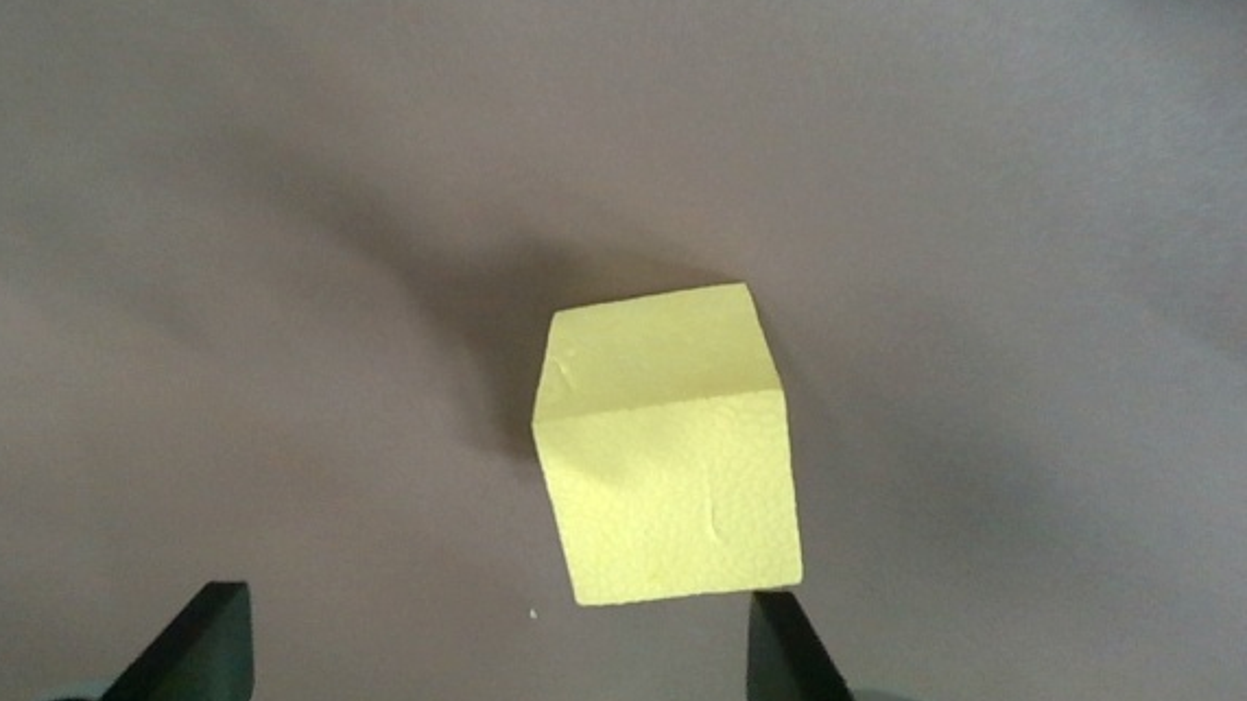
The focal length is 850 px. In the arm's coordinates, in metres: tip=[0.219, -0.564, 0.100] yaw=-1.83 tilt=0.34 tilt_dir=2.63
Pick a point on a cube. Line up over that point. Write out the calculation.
Cube: pixel (669, 448)
Spot straight below the gripper: (550, 371)
Offset right in the image ≈ 0.034 m
Offset up in the image ≈ 0.015 m, ignoring height (the point only appears below the landing spot because of the viewpoint)
Image right, in the arm's axes = (cos(yaw), sin(yaw)) = (cos(-1.83), sin(-1.83)) = (-0.256, -0.967)
Image up, in the arm's axes = (-sin(yaw), cos(yaw)) = (0.967, -0.256)
Move = offset right · image right + offset up · image up = 0.034 · (-0.256, -0.967) + 0.015 · (0.967, -0.256) = (0.006, -0.037) m
Target = tip + move = (0.219, -0.564) + (0.006, -0.037) = (0.225, -0.601) m
Distance to move = √(0.006² + (-0.037)²) = 0.037 m
Lined up already (within 0.02 m)? 0.037 ≥ 0.02, so no
